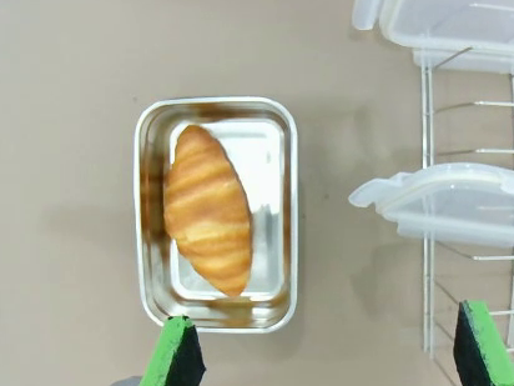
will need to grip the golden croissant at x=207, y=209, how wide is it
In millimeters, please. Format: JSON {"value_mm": 68}
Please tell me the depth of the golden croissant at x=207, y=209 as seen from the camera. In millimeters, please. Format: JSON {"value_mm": 349}
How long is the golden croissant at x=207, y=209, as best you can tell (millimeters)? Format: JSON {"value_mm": 129}
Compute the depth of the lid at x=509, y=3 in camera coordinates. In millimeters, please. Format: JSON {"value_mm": 279}
